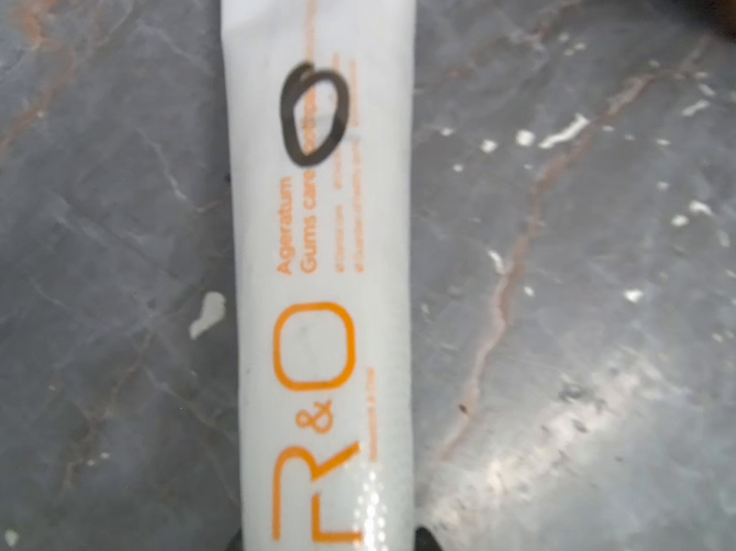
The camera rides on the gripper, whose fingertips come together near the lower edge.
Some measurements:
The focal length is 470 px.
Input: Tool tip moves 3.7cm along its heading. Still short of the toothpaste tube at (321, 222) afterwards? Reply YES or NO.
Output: NO
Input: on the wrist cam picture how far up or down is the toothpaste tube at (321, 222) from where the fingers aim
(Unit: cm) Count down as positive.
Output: -5.8
